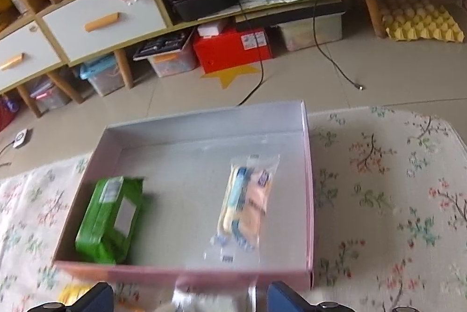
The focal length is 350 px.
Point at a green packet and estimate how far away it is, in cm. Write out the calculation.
Position in the image: (109, 224)
Endpoints: (86, 210), (136, 225)
Apparent size = √((136 − 86)² + (225 − 210)²) = 52 px
Real size ≈ 5.5 cm
Depth = focal length × real size / apparent size = 350 × 5.5 / 52 = 37.0 cm
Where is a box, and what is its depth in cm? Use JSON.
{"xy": [184, 154], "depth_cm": 42.4}
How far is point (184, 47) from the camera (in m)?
1.043
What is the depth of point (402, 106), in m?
0.751
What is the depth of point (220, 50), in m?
1.009
